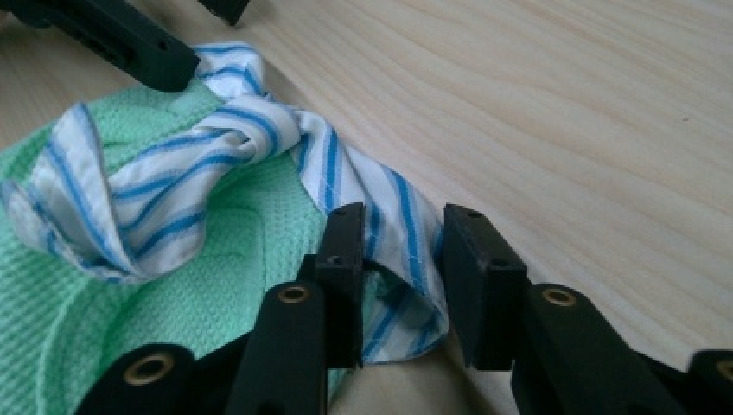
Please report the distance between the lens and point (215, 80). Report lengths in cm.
14.7 cm.
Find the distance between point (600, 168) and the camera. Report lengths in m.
0.123 m.
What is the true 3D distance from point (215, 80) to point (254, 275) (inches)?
3.5 in.
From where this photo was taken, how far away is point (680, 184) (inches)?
4.6 in.
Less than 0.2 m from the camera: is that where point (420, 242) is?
Yes.
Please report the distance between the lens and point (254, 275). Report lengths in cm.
10.0 cm.
